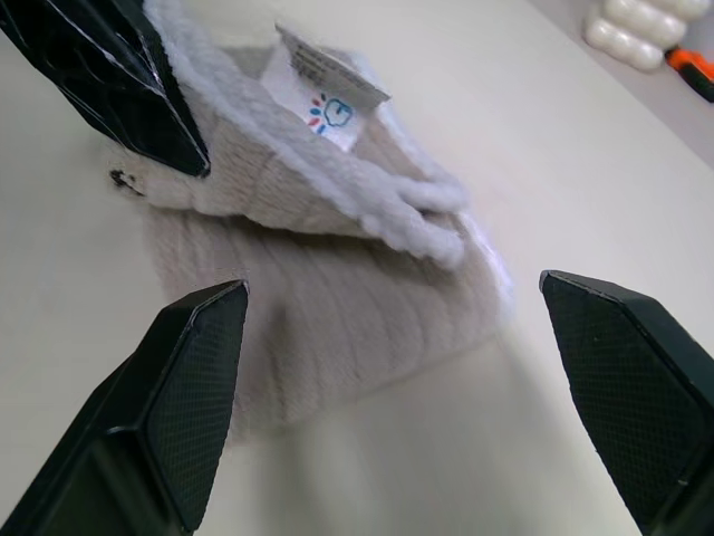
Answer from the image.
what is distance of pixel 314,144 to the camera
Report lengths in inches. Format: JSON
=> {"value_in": 4.4}
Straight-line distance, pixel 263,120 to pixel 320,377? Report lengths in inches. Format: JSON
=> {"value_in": 3.0}
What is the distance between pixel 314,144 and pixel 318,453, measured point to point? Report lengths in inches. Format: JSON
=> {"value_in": 3.4}
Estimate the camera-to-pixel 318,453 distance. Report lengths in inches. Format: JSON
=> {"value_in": 4.9}
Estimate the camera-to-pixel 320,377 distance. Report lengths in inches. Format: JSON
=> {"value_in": 5.3}
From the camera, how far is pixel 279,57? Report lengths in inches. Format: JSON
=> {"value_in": 5.9}
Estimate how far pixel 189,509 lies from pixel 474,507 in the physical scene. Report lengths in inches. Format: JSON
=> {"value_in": 3.6}
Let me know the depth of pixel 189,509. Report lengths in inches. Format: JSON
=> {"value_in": 2.6}
